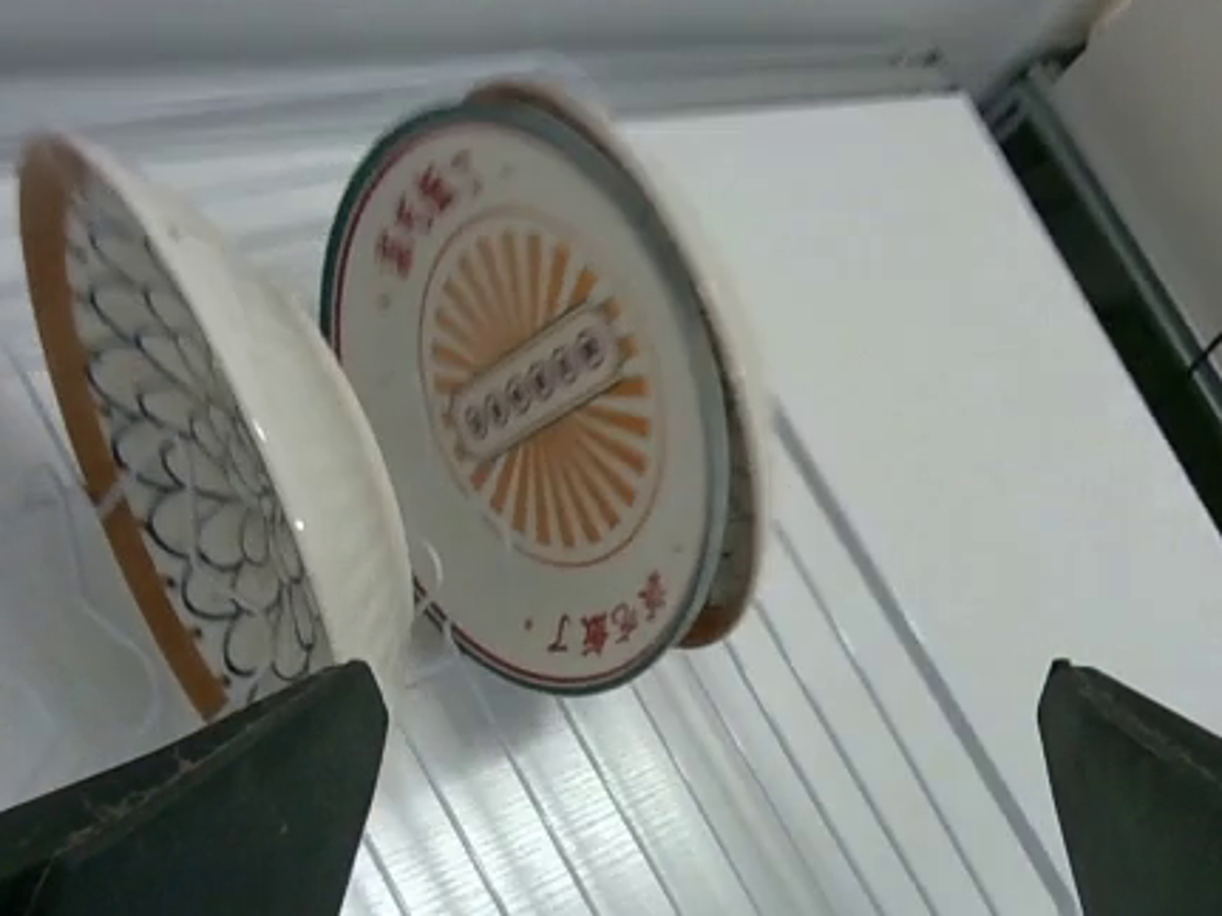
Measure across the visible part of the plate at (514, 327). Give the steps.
Actual span ~ 19.2 cm
Edge pixels: (438, 110), (643, 669)
Span in the image = sqrt((643 - 438)**2 + (669 - 110)**2) = 595 px
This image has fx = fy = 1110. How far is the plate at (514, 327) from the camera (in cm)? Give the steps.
Depth = focal length * actual span / span in the image = 1110 * 19.2 / 595 = 35.8 cm
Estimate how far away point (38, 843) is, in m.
0.086
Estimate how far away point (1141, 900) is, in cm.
11.1
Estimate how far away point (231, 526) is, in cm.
35.8
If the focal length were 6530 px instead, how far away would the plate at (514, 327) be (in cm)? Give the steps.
Depth = focal length * actual span / span in the image = 6530 * 19.2 / 595 = 210.7 cm
